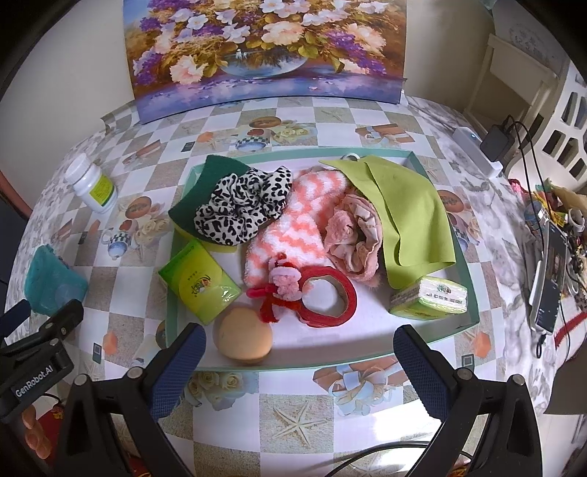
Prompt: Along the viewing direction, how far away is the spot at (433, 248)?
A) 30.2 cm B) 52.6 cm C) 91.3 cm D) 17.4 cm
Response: D)

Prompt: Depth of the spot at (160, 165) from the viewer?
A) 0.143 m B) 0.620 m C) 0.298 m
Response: C)

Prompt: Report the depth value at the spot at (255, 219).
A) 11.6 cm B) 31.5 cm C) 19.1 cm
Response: C)

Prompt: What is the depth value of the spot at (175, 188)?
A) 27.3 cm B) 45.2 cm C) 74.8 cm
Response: A)

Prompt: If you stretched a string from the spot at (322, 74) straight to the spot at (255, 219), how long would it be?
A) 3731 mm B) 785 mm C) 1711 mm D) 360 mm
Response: D)

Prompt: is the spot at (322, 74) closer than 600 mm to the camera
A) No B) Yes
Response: B)

